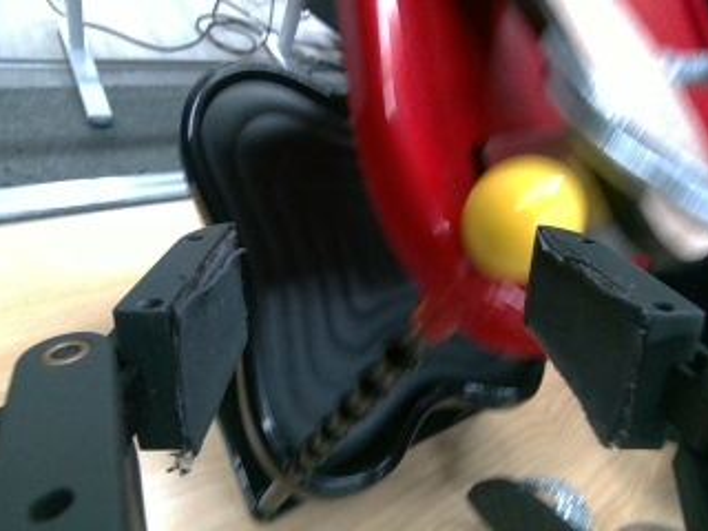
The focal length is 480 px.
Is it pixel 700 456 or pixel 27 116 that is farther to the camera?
pixel 27 116

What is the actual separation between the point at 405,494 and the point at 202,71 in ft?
5.603

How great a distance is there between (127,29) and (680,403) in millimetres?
2064

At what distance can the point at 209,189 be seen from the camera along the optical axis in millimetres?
303

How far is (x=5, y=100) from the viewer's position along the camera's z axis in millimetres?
1342

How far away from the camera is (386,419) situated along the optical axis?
346 mm

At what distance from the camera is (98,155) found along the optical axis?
134.1 centimetres

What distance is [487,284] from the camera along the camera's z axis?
0.138 metres

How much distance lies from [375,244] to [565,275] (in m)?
0.282

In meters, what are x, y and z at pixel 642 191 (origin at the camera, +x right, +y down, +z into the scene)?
(0.074, -0.019, 0.123)

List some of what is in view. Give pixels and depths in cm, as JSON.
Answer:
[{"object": "yellow ball", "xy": [529, 209], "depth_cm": 12.3}]

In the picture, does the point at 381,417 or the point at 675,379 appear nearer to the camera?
the point at 675,379

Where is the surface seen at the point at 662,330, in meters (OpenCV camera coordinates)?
(0.046, 0.010, 0.071)

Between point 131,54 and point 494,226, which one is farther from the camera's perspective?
point 131,54

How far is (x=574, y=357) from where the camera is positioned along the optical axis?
0.089 meters

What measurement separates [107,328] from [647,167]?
1.385 feet

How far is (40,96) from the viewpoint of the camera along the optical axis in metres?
1.395

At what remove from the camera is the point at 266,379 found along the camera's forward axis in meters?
0.305
